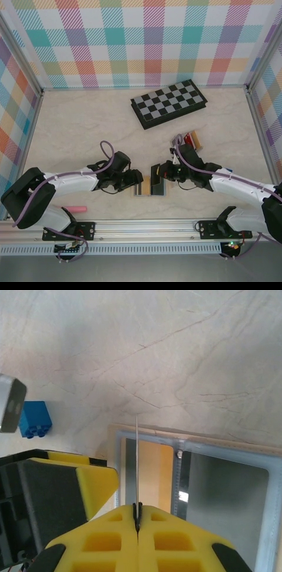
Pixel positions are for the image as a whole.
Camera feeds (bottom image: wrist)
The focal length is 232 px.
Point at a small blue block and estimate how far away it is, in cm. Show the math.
Position in the image: (35, 420)
Opposite edges: (35, 401), (35, 435)
Size in the image = 435 − 401 = 34 px
True size ≈ 4.7 cm
Distance = focal length × true size ÷ size in the image = 232 × 4.7 ÷ 34 = 32.1 cm
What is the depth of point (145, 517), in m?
0.078
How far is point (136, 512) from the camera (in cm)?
8.2
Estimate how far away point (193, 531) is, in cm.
6.9
